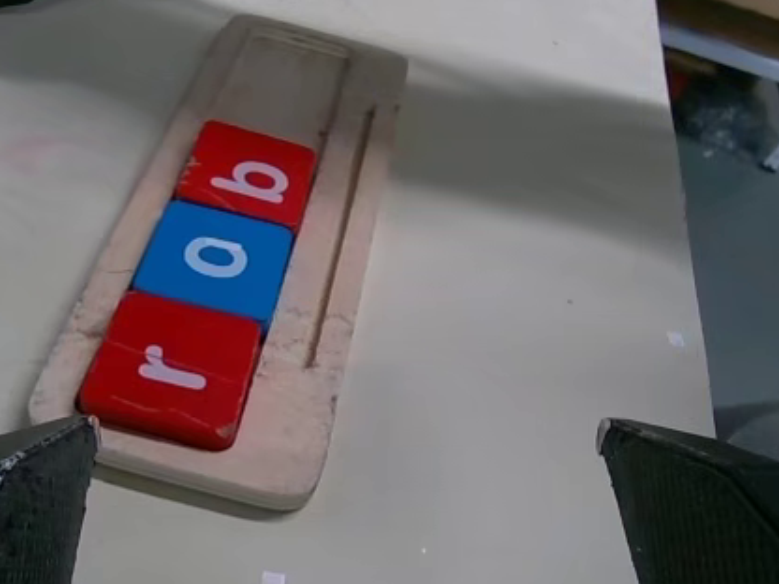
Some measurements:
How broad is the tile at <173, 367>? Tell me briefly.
From the image, the width of the tile at <173, 367> is estimated at 32 millimeters.

